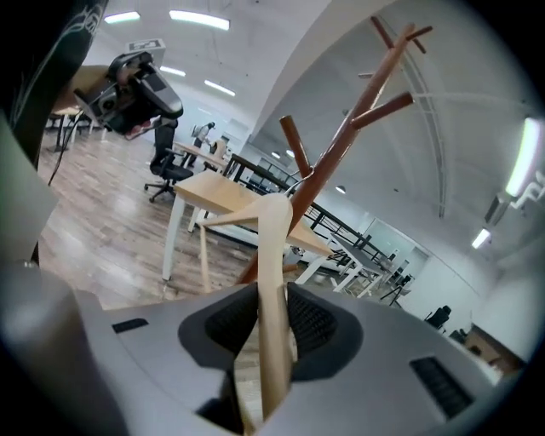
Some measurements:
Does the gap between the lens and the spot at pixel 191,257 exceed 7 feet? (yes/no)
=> no
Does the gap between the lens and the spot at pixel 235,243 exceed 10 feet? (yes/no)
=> no
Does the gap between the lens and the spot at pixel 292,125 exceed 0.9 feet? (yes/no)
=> no
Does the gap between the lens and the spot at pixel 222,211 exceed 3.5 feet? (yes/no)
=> no
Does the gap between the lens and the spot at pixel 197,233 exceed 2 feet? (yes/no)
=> yes
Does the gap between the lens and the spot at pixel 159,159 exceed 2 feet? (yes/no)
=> yes
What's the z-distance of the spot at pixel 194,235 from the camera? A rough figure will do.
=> The depth at the spot at pixel 194,235 is 4 feet.
